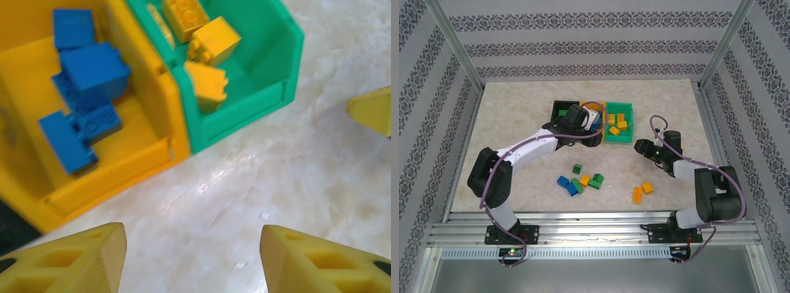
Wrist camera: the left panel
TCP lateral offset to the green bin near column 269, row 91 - right by 69 mm
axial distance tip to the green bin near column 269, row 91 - 150 mm
